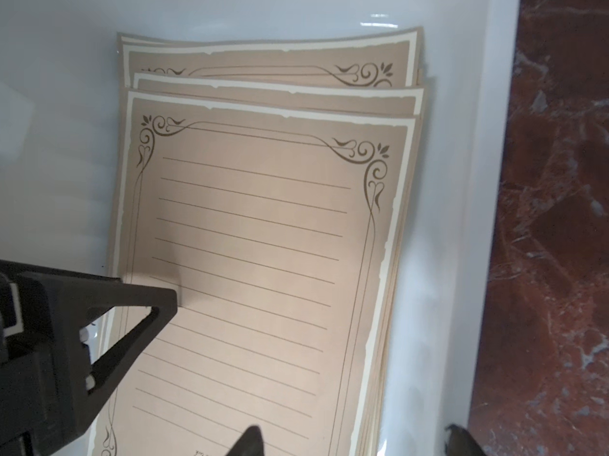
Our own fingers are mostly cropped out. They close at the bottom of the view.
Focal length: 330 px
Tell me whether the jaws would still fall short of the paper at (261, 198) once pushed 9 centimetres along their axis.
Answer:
Yes
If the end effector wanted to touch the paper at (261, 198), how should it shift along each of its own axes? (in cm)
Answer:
5.3 centimetres left; 3.3 centimetres up; 11.5 centimetres forward
